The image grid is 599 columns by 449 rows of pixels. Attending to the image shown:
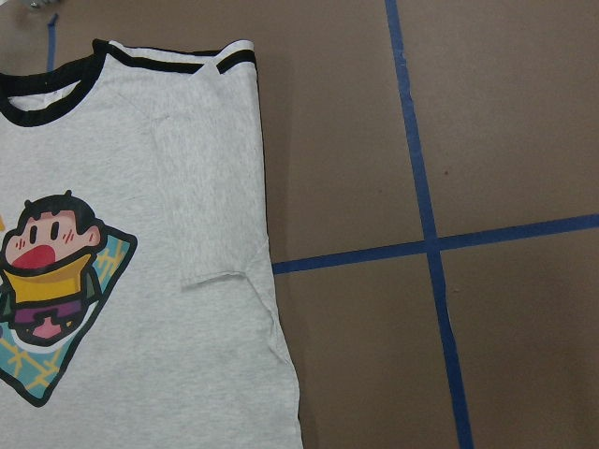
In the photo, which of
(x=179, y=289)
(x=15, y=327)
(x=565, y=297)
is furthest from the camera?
(x=15, y=327)

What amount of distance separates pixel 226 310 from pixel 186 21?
31.9 centimetres

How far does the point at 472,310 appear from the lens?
0.33m

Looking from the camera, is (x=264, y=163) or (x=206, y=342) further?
(x=264, y=163)

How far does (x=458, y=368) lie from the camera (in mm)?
320

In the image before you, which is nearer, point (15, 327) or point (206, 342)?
point (206, 342)

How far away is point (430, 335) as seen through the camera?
0.33 meters

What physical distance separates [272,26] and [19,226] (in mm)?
349

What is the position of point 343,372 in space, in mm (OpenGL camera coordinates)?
(33, -118, -342)

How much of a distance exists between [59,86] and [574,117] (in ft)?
1.74

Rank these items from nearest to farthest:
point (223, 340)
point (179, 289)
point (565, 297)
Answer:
point (565, 297) → point (223, 340) → point (179, 289)

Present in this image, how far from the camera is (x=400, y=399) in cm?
32.6

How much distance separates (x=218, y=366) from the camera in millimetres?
372

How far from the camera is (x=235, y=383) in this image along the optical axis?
0.36 meters

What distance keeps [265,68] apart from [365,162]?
147 millimetres

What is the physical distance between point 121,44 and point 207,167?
193mm

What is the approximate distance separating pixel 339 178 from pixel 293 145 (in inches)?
2.22

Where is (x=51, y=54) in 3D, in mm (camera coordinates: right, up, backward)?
(-304, 205, -525)

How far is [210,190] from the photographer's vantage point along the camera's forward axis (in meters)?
0.42

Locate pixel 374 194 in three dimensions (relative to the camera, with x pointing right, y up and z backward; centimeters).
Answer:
(6.3, 2.5, -36.8)

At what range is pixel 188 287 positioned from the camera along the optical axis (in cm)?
39.9

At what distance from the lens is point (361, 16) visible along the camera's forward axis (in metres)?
0.41

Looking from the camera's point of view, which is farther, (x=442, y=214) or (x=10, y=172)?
(x=10, y=172)
